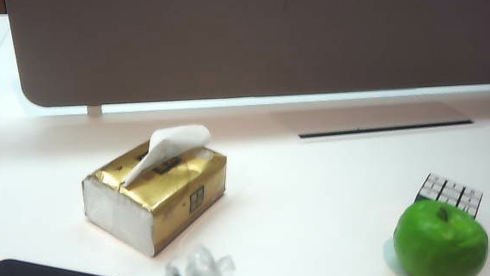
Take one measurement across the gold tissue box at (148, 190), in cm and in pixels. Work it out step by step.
Actual size ≈ 13.4 cm
Endpoints: (105, 229), (197, 147)
Apparent size = √((197 − 105)² + (229 − 147)²) = 123 px
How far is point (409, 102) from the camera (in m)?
0.804
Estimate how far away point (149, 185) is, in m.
0.391
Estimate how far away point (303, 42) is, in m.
0.691
